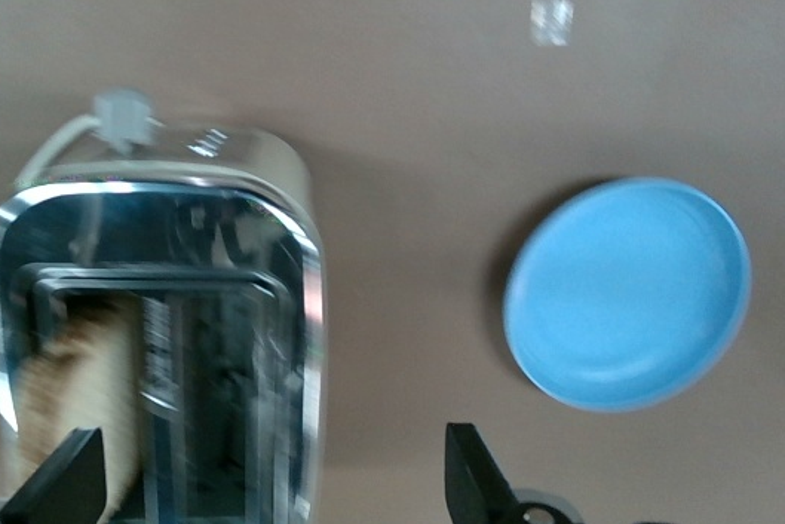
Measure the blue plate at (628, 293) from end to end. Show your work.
Actual size ≈ 19.8 cm
Edges: (537, 384), (716, 204)
Apparent size = √((716 - 537)² + (384 - 204)²) = 254 px
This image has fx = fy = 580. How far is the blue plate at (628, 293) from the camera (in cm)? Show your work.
Depth = focal length · actual size / apparent size = 580 · 19.8 / 254 = 45.2 cm
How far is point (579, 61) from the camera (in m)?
0.424
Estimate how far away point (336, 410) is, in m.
0.495
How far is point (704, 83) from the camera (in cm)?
43.4
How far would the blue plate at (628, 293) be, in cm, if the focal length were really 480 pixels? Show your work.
Depth = focal length · actual size / apparent size = 480 · 19.8 / 254 = 37.4 cm
